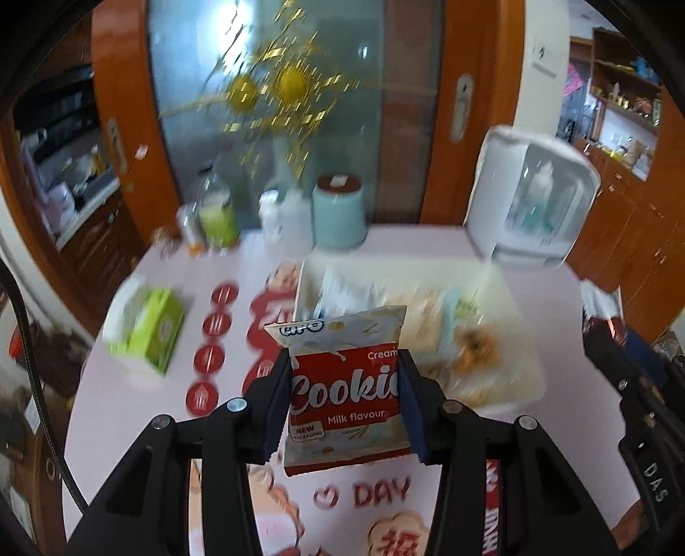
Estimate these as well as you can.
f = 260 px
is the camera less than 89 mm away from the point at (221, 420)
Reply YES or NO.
YES
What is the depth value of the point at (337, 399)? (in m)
approximately 0.102 m
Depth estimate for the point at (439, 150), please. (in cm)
approximately 49.5 cm
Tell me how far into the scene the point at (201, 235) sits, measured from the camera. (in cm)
approximately 50.9 cm
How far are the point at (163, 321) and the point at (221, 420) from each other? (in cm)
approximately 37.7 cm
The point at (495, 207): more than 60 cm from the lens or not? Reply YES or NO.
NO
